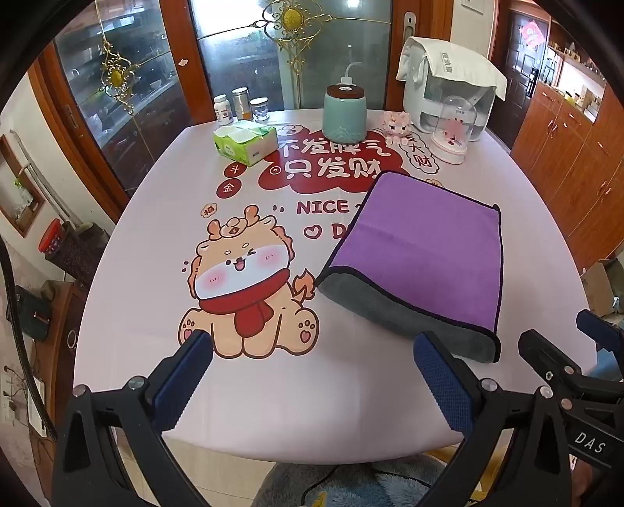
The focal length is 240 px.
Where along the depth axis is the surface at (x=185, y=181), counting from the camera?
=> 0.504 m
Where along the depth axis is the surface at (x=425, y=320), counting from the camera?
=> 0.294 m
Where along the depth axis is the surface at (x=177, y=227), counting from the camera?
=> 0.425 m
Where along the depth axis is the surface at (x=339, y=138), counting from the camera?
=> 0.517 m
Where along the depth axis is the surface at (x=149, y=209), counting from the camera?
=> 0.464 m
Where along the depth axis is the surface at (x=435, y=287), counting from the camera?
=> 0.327 m
